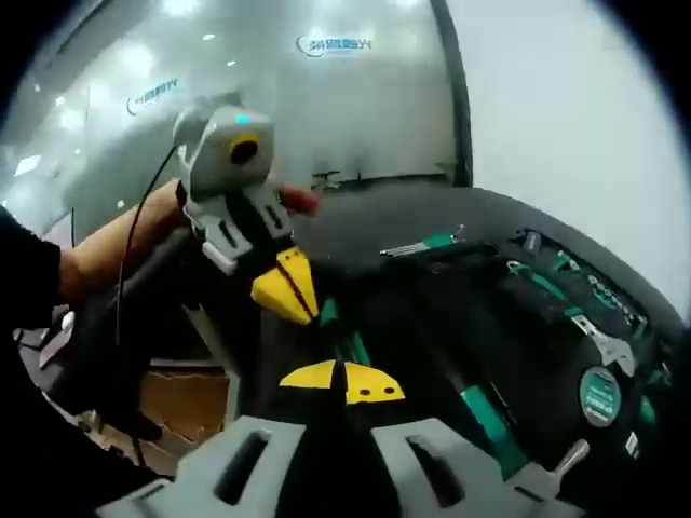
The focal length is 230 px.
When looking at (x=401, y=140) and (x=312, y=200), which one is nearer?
(x=312, y=200)

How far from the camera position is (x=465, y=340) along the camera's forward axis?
141 mm

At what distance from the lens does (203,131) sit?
119mm

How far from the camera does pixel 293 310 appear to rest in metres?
0.152

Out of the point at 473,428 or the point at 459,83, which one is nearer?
the point at 473,428

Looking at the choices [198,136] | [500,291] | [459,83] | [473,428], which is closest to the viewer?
[473,428]

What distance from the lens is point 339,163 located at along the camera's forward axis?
2.376 ft

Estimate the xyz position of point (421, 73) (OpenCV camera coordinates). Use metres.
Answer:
(0.279, -0.661, 0.582)

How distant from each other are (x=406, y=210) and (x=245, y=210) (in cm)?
39.5

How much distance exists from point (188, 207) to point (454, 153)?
2.902 feet

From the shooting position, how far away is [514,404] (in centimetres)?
8.6

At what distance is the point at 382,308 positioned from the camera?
185 millimetres

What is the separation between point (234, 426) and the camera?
1.94 inches

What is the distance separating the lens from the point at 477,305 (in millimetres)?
168

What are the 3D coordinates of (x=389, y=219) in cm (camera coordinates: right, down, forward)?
(9.3, -7.9, 45.6)

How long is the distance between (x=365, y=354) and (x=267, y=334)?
0.343 feet

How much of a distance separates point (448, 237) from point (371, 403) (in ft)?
1.110
